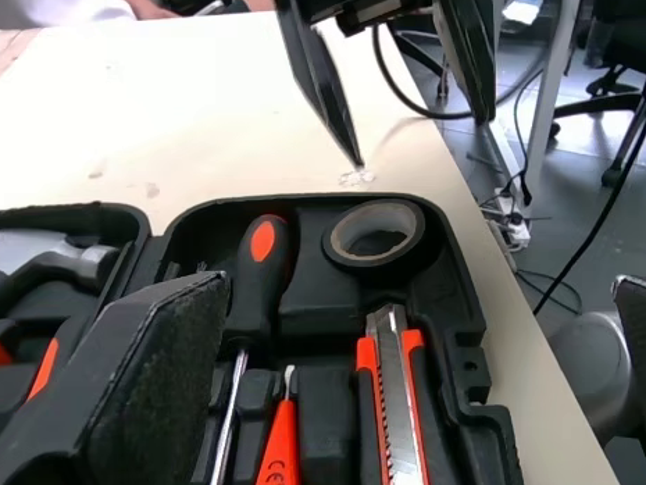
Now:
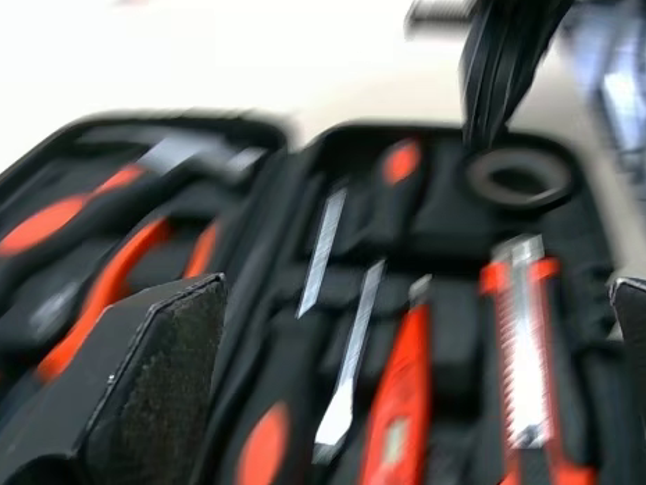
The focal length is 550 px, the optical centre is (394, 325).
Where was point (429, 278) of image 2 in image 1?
[299, 363]
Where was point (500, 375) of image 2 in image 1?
[378, 463]
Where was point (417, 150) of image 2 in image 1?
[281, 224]
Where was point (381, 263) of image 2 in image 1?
[244, 352]
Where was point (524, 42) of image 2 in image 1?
moved
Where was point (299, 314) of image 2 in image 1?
hidden
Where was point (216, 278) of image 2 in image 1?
on the gripper
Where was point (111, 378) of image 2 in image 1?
on the gripper
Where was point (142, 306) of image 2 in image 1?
on the gripper
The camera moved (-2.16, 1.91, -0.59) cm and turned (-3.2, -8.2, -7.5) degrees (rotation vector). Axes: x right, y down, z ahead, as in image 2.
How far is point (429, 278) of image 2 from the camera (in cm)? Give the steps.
In image 1: (299, 363)
Lens distortion: small
Corrected for the turn = (299, 363) rotated by (3.2, 8.2, 7.5) degrees = (376, 325)
Disparity in x = 376 - 429 = -53 px
Pixels from centre = 376 - 394 = -18 px
Depth = (focal length · move right - pixels from centre · move ahead) / disparity = (550 · (-2.16) - (-18) · (-0.59)) / (-53) = (-1188 - 10.62) / (-53) = -1198.62 / (-53) = 22.6 cm
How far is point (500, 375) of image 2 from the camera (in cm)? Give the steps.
In image 1: (378, 463)
Lens distortion: small
Corrected for the turn = (378, 463) rotated by (3.2, 8.2, 7.5) degrees = (441, 433)
Disparity in x = 441 - 500 = -59 px
Pixels from centre = 441 - 394 = 47 px
Depth = (focal length · move right - pixels from centre · move ahead) / disparity = (550 · (-2.16) - 47 · (-0.59)) / (-59) = (-1188 - (-27.73)) / (-59) = -1160.27 / (-59) = 19.7 cm
